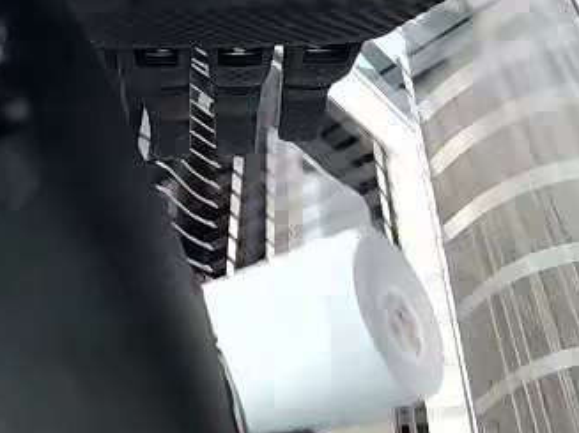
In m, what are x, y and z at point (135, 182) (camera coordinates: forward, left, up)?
(0.058, 0.017, 0.004)

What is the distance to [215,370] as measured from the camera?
77mm

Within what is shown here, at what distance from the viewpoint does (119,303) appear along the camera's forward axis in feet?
0.19

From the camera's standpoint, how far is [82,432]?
0.204 feet

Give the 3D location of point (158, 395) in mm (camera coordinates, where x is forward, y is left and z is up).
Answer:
(65, 16, -22)

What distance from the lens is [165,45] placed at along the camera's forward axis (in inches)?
3.11

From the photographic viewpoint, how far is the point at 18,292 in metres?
0.05

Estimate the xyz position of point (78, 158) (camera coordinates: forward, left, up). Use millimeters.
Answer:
(49, 21, 6)

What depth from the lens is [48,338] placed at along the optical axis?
53 mm

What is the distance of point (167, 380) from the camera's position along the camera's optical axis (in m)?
0.07

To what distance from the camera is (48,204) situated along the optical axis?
0.156 ft

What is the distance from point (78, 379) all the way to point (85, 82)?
33 mm

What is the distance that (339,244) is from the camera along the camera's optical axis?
0.816 feet
